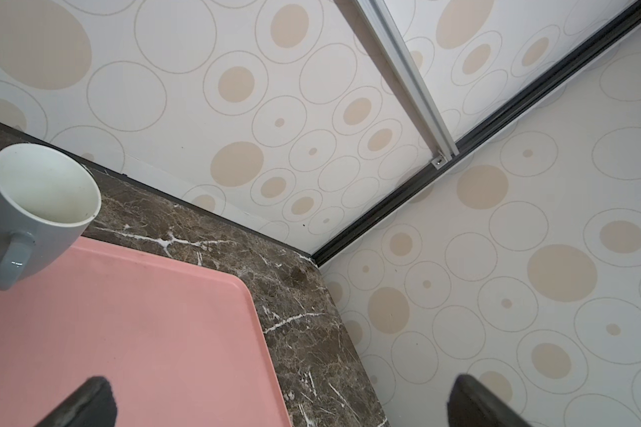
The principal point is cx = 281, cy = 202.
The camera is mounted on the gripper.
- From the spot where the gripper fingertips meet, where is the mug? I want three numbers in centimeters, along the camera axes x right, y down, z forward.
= [-18.5, -4.0, 15.0]
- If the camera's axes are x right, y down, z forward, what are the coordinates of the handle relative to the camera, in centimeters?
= [-19.3, 4.8, 23.2]
